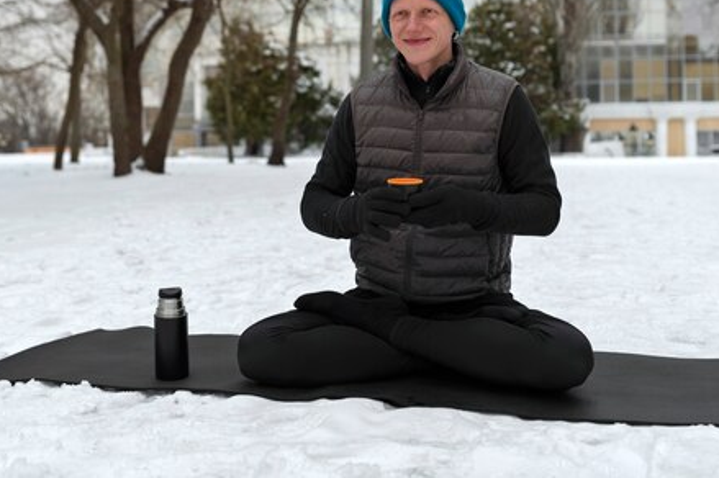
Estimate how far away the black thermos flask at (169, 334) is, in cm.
371.1
